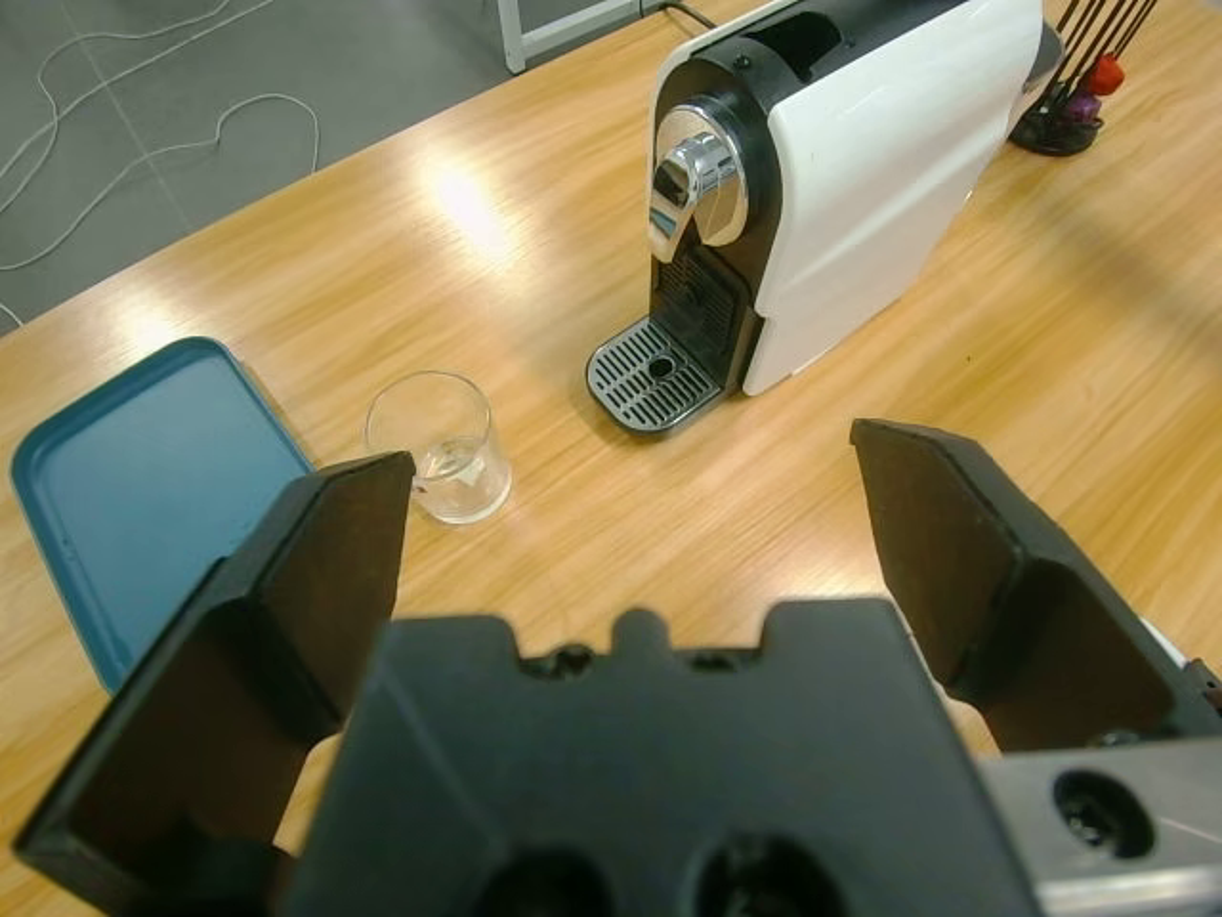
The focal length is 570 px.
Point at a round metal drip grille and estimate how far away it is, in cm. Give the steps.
Pixel: (642, 377)
Edges: (608, 341), (683, 420)
Size in the image = √((683 - 608)² + (420 - 341)²) = 109 px
True size ≈ 8.3 cm
Depth = focal length × true size / size in the image = 570 × 8.3 / 109 = 43.4 cm
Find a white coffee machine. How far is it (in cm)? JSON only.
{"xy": [829, 132], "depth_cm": 24.7}
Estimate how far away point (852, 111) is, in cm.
24.9
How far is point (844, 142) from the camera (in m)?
0.253
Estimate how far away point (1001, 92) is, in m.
0.300
